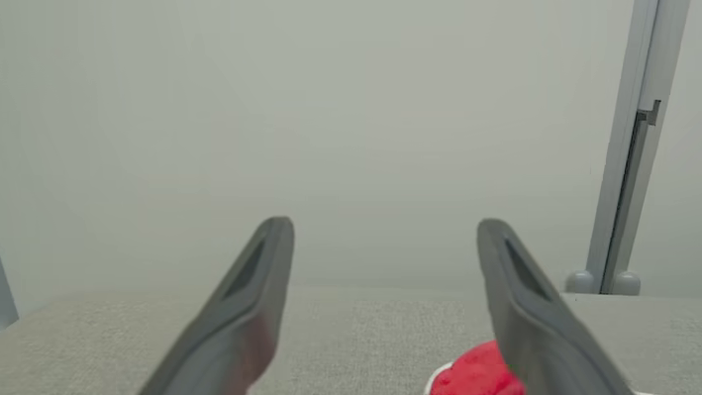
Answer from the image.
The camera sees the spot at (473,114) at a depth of 0.660 metres.
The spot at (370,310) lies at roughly 0.423 metres from the camera.
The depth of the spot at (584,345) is 0.067 metres.
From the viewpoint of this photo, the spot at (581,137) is 0.646 metres away.
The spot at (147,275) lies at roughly 0.853 metres from the camera.
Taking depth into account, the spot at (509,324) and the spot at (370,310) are 0.354 metres apart.
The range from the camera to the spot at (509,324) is 0.078 metres.
